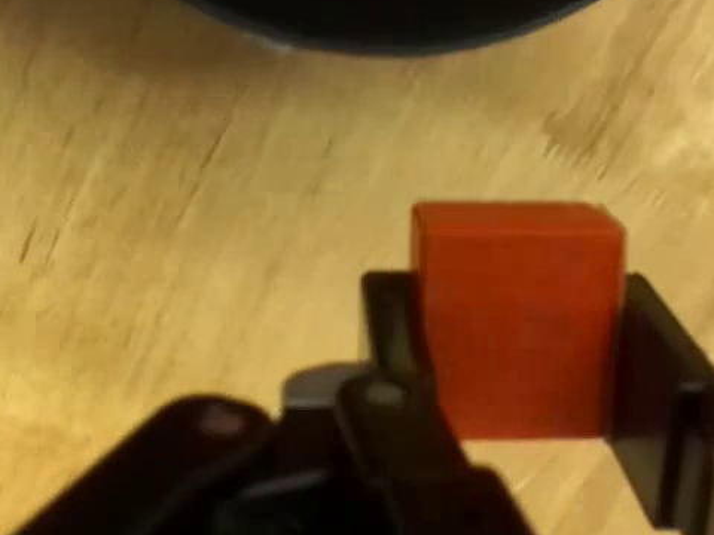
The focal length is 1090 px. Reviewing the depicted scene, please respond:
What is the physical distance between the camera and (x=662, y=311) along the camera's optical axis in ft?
0.504

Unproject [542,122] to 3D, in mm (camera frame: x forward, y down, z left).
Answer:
(302, -40, -51)

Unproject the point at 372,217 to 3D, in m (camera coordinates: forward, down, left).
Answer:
(0.303, -0.014, -0.004)

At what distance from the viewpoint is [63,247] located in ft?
0.940

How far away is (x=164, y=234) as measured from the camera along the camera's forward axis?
29.1 centimetres

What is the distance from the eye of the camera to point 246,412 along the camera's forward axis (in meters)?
0.120

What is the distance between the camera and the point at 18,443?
307mm

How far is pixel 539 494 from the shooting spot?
355 millimetres

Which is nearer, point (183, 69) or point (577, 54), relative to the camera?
point (183, 69)

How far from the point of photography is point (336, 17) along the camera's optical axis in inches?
8.73

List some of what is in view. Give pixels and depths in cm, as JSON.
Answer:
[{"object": "red block", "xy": [518, 305], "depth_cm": 14.9}]

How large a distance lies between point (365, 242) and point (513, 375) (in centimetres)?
15.7

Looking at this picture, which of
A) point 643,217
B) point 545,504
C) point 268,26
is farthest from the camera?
point 545,504

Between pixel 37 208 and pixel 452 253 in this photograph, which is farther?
pixel 37 208

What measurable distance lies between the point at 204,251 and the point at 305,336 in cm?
4.0

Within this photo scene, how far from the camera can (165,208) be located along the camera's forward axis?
28.9cm

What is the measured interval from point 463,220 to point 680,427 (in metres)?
0.039

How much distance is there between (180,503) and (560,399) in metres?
0.066
